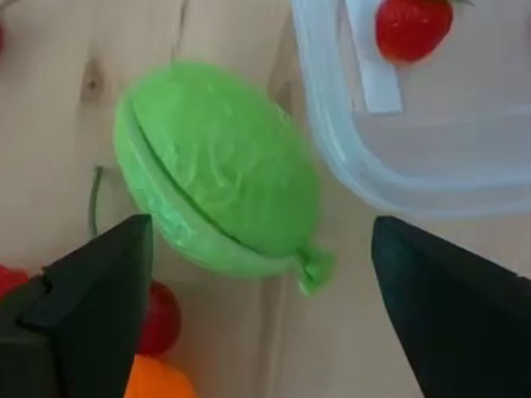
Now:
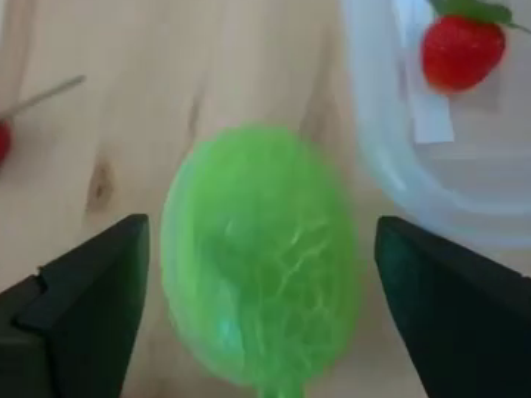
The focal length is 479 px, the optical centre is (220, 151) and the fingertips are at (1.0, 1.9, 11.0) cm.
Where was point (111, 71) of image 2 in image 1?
out of view
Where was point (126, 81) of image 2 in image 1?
out of view
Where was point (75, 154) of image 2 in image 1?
[66, 51]
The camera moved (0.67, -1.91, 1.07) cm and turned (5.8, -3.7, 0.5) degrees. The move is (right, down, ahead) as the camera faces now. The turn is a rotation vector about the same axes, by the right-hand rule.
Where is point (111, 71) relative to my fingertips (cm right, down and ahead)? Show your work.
In image 1: out of view, so can't triangulate
Estimated depth ≈ 16.8 cm
Right of the camera = (x - centre x) · depth / focal length = (111 - 220) · 16.8 / 479 = -3.8 cm
Down from the camera = (y - centre y) · depth / focal length = (71 - 151) · 16.8 / 479 = -2.8 cm
From the fingertips = (right, down, depth) - fingertips = (-3.8, -2.8, 16.8) - (1.0, 1.9, 11.0) = (-4.8, -4.7, 5.8) cm
Is that point where the fingertips would close? no
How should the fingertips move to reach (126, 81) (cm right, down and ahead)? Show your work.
In image 1: out of view, so can't triangulate
Estimated depth ≈ 16.7 cm
Right of the camera = (x - centre x) · depth / focal length = (126 - 220) · 16.7 / 479 = -3.3 cm
Down from the camera = (y - centre y) · depth / focal length = (81 - 151) · 16.7 / 479 = -2.4 cm
From the fingertips = (right, down, depth) - fingertips = (-3.3, -2.4, 16.7) - (1.0, 1.9, 11.0) = (-4.3, -4.3, 5.7) cm
Is that point where the fingertips would close? no
